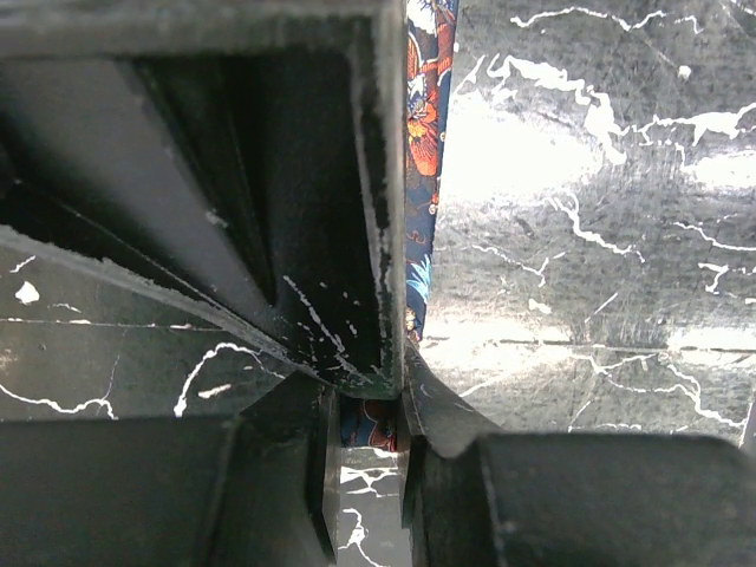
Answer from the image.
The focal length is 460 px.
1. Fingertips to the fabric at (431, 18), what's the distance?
0.096 metres.
